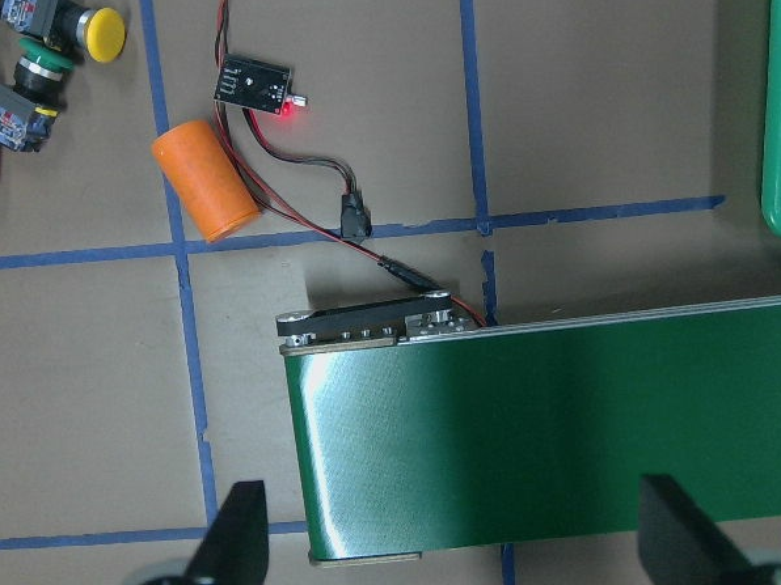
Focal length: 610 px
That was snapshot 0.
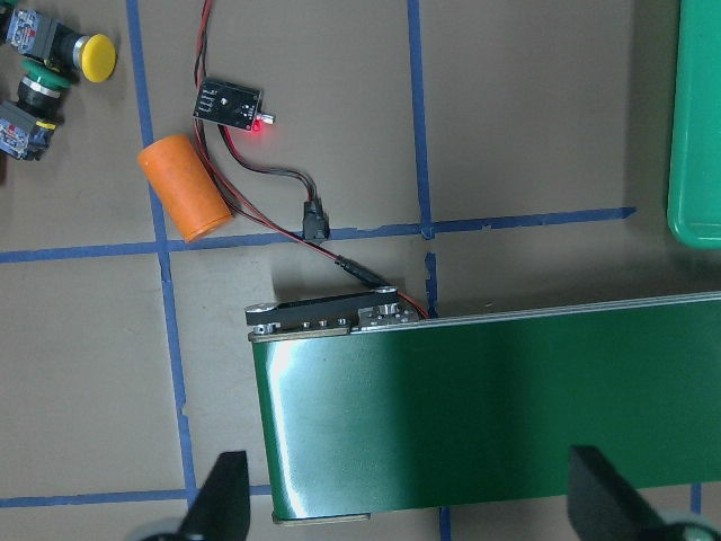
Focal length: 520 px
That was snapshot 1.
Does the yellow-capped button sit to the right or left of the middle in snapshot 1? Left.
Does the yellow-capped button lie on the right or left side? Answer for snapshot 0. Left.
